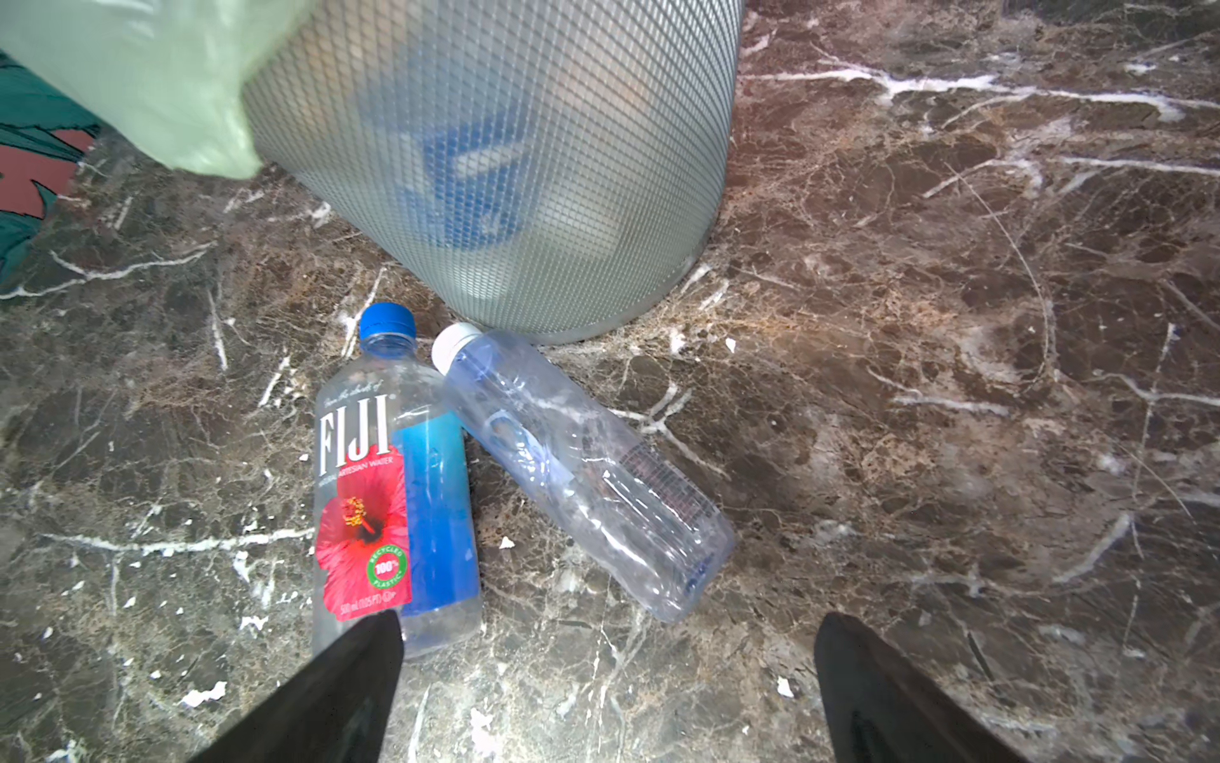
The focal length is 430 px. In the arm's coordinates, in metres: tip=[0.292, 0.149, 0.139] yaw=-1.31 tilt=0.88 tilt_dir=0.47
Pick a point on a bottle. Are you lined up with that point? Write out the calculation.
Bottle: pixel (616, 496)
Where the gripper would land if lowered vertically: (652, 613)
Gap right in the image ≈ -0.012 m
Gap up in the image ≈ 0.041 m
Image right, in the arm's axes = (cos(yaw), sin(yaw)) = (cos(-1.31), sin(-1.31)) = (0.258, -0.966)
Image up, in the arm's axes = (-sin(yaw), cos(yaw)) = (0.966, 0.258)
Move = gap right × image right + gap up × image up = -0.012 × (0.258, -0.966) + 0.041 × (0.966, 0.258) = (0.037, 0.022) m
Target = tip + move = (0.292, 0.149) + (0.037, 0.022) = (0.329, 0.171) m
Length of the move = √(0.037² + 0.022²) = 0.043 m
Lined up (within 0.02 m)? 0.043 ≥ 0.02, so no
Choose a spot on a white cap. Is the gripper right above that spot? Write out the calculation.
White cap: pixel (455, 337)
Where the gripper would land if lowered vertically: (652, 613)
Gap right in the image ≈ -0.103 m
Gap up in the image ≈ 0.129 m
Image right, in the arm's axes = (cos(yaw), sin(yaw)) = (cos(-1.31), sin(-1.31)) = (0.258, -0.966)
Image up, in the arm's axes = (-sin(yaw), cos(yaw)) = (0.966, 0.258)
Move = gap right × image right + gap up × image up = -0.103 × (0.258, -0.966) + 0.129 × (0.966, 0.258) = (0.098, 0.133) m
Target = tip + move = (0.292, 0.149) + (0.098, 0.133) = (0.390, 0.282) m
Length of the move = √(0.098² + 0.133²) = 0.165 m
Lined up (within 0.02 m)? 0.165 ≥ 0.02, so no
